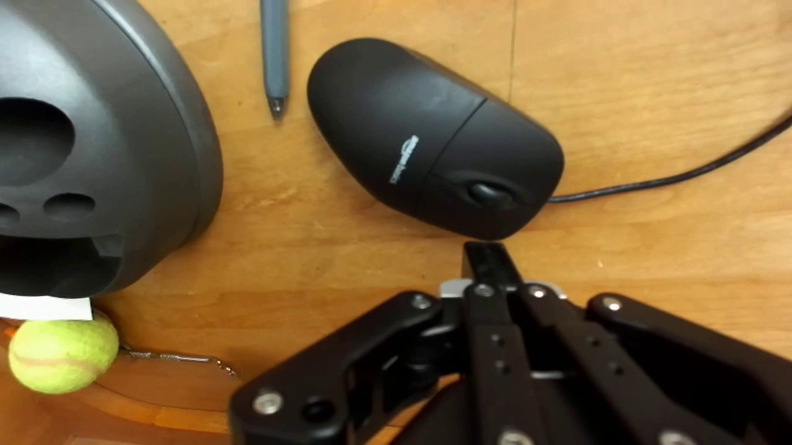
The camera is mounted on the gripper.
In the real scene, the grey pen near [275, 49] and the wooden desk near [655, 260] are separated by 18 centimeters, point to point.
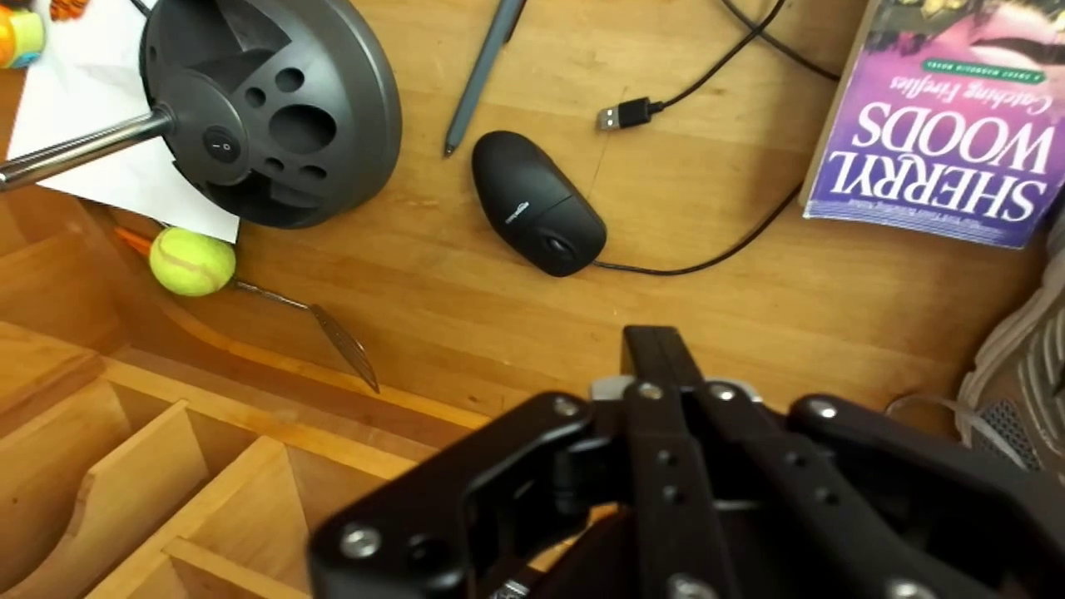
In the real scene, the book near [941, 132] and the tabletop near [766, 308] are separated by 15 centimeters, point to point.
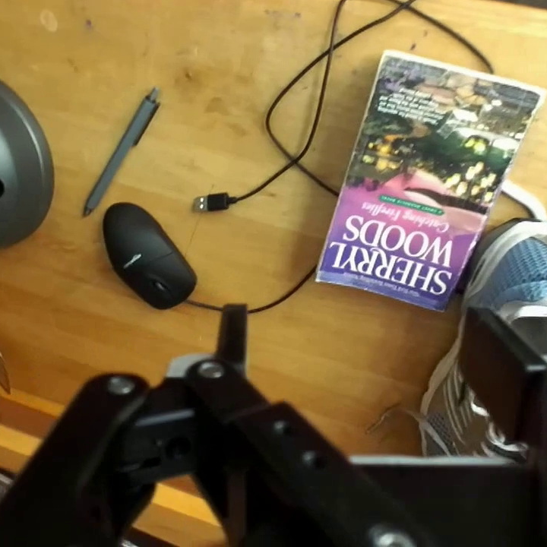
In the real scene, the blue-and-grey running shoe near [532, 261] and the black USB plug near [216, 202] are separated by 25 centimeters, point to point.
